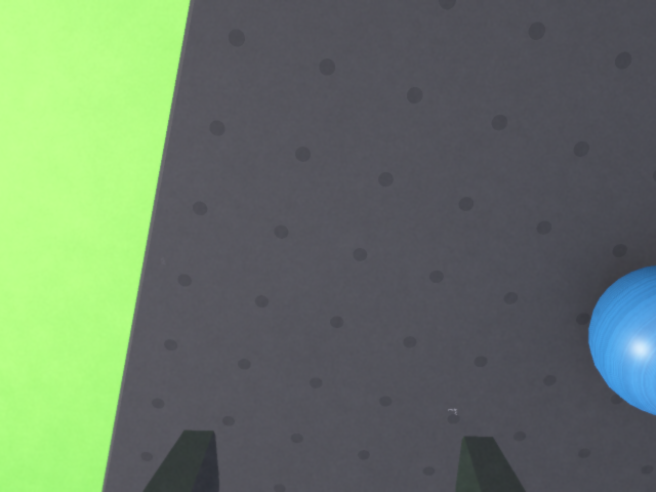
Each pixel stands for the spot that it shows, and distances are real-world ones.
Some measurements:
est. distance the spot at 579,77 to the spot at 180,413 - 213 millimetres
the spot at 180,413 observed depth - 257 millimetres
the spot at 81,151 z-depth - 849 millimetres
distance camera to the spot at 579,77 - 192 millimetres
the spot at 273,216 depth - 218 millimetres
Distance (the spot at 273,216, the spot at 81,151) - 729 millimetres
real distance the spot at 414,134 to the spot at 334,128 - 29 millimetres
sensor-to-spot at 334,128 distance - 204 millimetres
